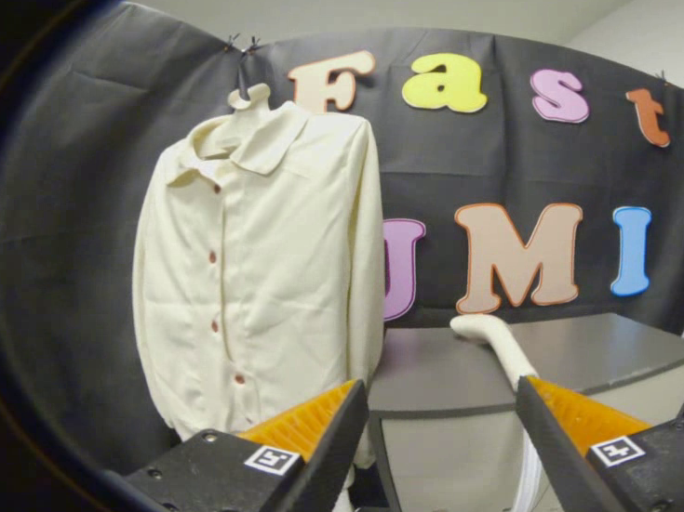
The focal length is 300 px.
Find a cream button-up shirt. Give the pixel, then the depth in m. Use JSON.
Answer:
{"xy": [257, 266], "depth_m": 0.358}

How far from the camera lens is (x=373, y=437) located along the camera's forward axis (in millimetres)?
286

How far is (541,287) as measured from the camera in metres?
0.596

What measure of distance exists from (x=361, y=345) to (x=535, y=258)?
0.509 m

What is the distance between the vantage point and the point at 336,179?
0.351m

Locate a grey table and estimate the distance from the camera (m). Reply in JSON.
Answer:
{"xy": [606, 354], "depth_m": 0.293}

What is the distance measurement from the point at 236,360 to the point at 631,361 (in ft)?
1.808

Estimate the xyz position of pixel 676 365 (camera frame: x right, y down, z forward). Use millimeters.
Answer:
(437, 192, 184)

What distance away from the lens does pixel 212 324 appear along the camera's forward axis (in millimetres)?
370

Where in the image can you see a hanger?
(248, 97)

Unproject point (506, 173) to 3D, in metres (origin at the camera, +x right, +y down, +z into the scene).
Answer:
(0.381, -0.235, 0.614)

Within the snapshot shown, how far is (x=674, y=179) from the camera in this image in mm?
437

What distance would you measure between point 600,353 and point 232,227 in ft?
1.865

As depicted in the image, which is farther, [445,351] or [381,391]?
[445,351]

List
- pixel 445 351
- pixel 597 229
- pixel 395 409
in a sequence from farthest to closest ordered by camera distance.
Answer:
pixel 597 229
pixel 445 351
pixel 395 409

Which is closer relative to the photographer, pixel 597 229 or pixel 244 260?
pixel 244 260

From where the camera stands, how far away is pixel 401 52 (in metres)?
0.678

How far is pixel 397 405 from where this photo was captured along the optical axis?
29.6 cm

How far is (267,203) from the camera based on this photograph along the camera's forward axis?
363mm

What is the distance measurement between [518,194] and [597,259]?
292 mm
